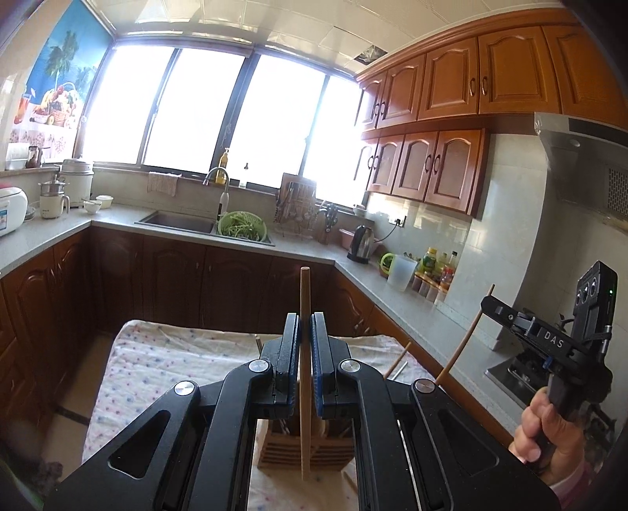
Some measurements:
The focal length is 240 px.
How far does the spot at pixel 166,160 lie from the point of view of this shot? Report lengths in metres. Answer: 1.594 m
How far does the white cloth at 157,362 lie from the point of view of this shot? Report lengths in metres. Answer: 0.406 m
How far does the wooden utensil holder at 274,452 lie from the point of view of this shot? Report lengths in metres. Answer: 0.248 m
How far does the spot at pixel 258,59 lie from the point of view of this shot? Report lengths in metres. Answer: 1.487 m
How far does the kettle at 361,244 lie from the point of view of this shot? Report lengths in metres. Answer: 1.478 m
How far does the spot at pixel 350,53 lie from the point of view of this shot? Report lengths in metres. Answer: 1.313 m
